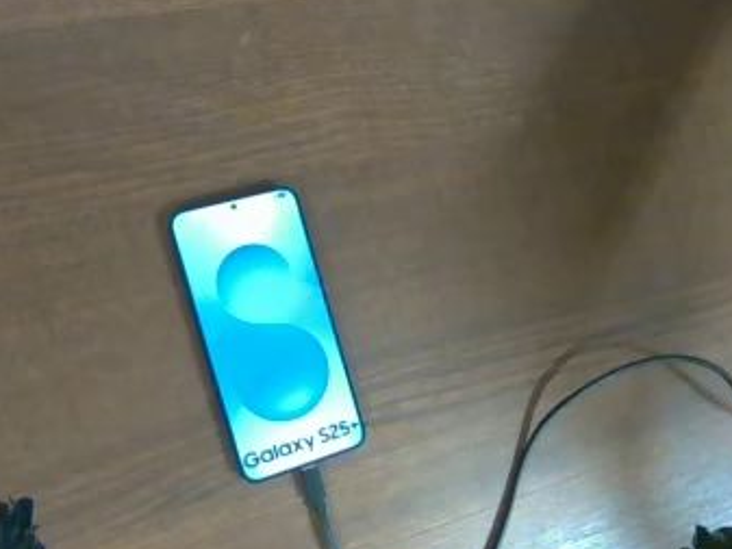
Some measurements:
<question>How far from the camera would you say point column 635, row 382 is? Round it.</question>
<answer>About 19 inches from the camera.</answer>
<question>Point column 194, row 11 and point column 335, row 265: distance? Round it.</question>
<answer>Looks like 7 inches.</answer>
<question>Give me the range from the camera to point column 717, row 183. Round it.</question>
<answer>Maybe 21 inches.</answer>
